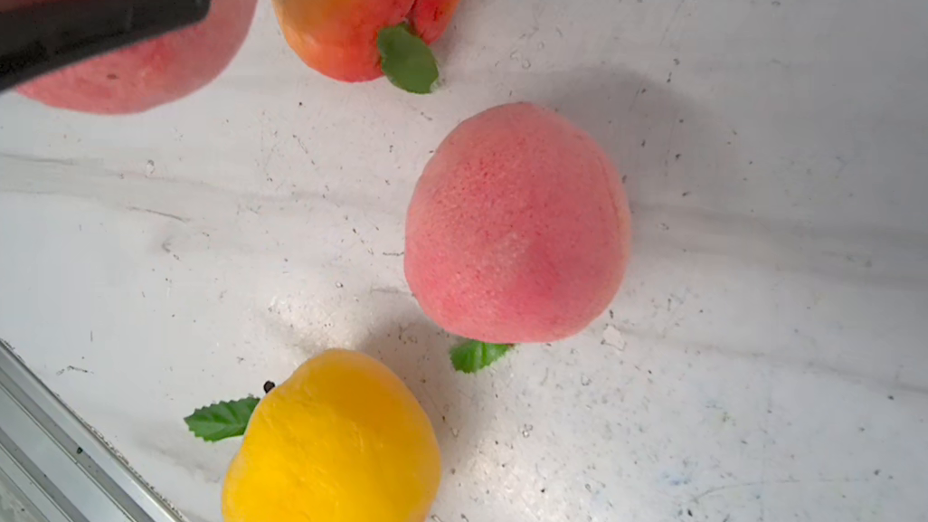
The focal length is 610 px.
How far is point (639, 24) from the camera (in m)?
0.218
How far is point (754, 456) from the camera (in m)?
0.204
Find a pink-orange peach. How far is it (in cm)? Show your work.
Pixel: (520, 217)
Opposite edges: (407, 217), (629, 229)
Size in pixels = sqrt((629 - 407)**2 + (229 - 217)**2) = 222 px
Real size ~ 6.6 cm
Distance = focal length * real size / size in pixels = 610 * 6.6 / 222 = 18.1 cm
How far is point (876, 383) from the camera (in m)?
0.191
